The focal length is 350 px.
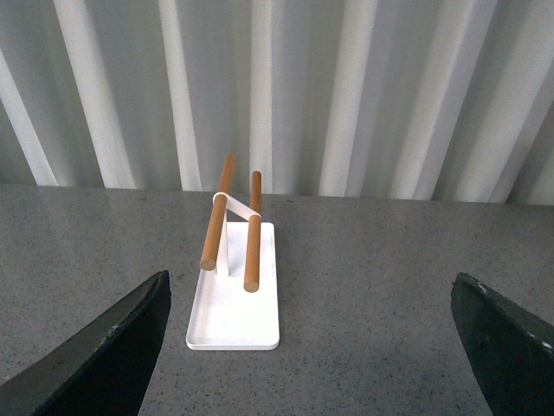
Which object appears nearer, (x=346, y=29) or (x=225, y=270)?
(x=225, y=270)

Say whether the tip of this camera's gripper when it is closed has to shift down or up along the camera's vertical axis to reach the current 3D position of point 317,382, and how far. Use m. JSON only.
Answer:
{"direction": "down", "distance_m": 0.159}

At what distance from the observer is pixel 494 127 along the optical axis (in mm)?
644

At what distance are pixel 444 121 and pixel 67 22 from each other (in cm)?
65.2

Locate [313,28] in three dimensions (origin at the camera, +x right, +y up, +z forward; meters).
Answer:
(0.061, 0.301, 0.559)

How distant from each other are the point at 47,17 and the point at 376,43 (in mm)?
544

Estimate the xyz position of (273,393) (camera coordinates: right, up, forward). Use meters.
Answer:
(-0.003, -0.185, 0.353)

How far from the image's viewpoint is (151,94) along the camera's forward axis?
63.8 cm

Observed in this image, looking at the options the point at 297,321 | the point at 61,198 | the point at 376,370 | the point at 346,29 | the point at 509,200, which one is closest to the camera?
the point at 376,370

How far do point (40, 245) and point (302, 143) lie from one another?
0.482 metres

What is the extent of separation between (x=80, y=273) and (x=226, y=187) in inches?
10.07

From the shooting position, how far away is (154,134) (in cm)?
68.3

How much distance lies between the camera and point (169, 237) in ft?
1.876

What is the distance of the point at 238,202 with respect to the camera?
42.1cm

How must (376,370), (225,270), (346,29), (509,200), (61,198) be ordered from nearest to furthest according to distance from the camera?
(376,370) → (225,270) → (346,29) → (61,198) → (509,200)

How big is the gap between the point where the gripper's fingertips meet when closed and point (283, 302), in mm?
372

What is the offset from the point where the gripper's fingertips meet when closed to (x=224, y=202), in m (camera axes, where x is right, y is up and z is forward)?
(-0.069, 0.034, 0.300)

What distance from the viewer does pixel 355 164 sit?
681 mm

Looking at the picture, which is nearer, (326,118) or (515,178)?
(326,118)

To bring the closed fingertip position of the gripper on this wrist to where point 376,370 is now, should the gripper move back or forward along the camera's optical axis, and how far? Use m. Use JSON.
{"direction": "forward", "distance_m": 0.279}

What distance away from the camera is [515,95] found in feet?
1.977

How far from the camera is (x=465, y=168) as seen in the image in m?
0.715

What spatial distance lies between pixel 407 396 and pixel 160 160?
0.600 metres

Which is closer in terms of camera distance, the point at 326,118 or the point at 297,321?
the point at 297,321

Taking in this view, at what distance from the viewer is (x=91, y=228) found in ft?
1.917

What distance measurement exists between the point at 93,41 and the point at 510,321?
0.656m

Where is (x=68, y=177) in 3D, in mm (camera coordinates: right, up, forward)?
(-432, 74, 713)
